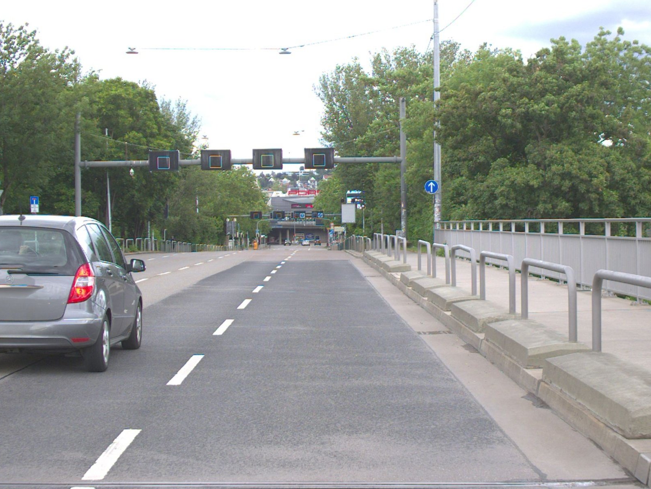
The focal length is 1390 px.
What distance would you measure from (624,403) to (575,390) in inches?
63.3

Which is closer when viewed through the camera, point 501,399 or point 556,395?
point 556,395

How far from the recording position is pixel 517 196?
49.8 metres

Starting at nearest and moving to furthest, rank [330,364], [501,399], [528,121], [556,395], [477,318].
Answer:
1. [556,395]
2. [501,399]
3. [330,364]
4. [477,318]
5. [528,121]

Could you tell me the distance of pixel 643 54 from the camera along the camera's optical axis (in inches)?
2891

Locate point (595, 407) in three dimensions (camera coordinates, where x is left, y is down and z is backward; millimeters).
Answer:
(-1942, 1163, -10024)

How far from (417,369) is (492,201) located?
38.6m

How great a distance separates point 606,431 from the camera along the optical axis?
9422 mm

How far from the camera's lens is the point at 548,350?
42.1 ft

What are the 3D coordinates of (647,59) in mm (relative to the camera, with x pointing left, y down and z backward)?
(-17462, -9929, -75383)

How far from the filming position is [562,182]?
161 feet

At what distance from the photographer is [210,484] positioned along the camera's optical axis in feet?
26.9

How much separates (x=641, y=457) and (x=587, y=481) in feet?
1.17

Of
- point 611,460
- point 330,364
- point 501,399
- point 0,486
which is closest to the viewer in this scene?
point 0,486

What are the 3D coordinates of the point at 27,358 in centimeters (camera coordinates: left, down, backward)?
(275, 105, -1291)

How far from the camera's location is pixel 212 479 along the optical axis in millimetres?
8297

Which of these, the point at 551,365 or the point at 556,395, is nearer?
the point at 556,395

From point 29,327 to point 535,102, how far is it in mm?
39878

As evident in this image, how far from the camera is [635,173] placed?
49141 mm

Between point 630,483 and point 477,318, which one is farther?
point 477,318

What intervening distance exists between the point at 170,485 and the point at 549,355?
17.8 feet

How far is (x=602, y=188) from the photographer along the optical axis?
49.0m

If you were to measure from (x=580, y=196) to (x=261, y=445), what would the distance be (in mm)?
42389
